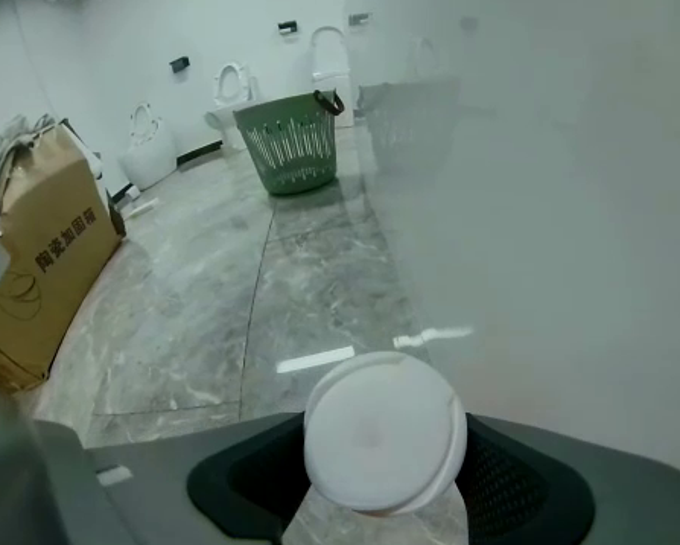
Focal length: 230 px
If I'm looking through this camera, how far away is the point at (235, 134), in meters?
1.785 m
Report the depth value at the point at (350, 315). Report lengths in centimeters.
37.0 cm
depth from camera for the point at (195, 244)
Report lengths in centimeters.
68.9 cm
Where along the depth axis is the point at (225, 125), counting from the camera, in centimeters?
168.6 cm
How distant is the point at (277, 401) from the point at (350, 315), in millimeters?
169 mm
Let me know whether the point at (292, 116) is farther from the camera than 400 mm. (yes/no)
Yes
